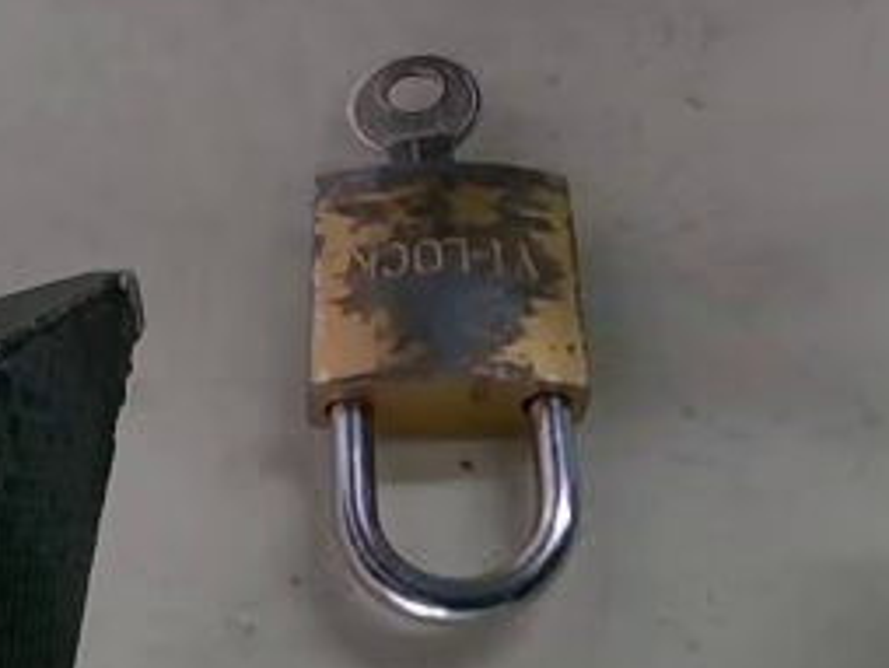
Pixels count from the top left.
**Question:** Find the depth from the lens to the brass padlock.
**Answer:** Its depth is about 0.116 meters.

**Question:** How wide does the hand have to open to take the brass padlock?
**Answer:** The brass padlock: about 0.023 meters.

